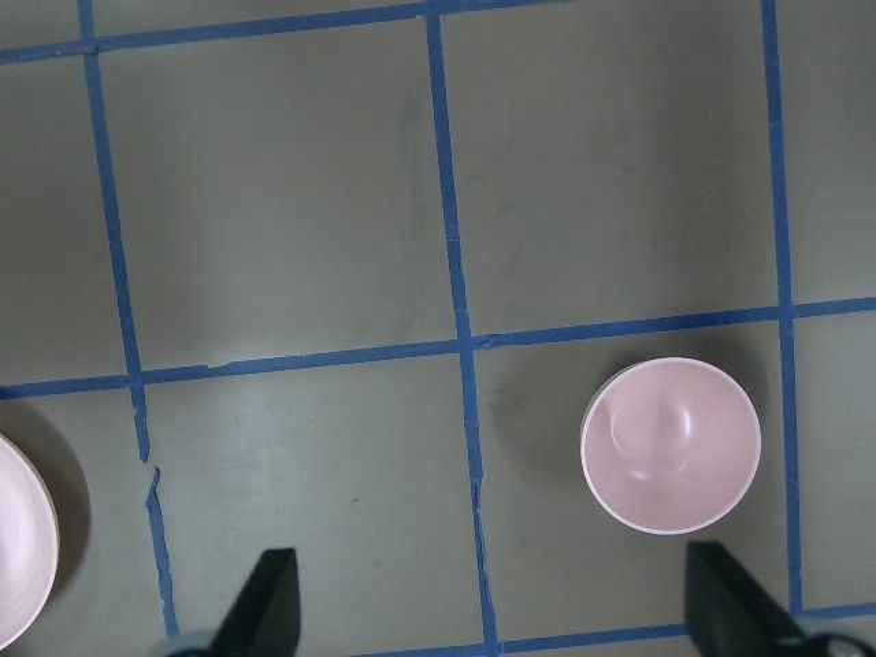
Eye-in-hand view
<question>How far to the left or right of where the gripper is pointing is the small deep pink bowl at column 671, row 430? Measure in centimetres.</question>
<answer>right: 15.7</answer>
<question>how much further does the gripper need to advance to be level with the small deep pink bowl at column 671, row 430
Measure in centimetres.</question>
<answer>31.1</answer>
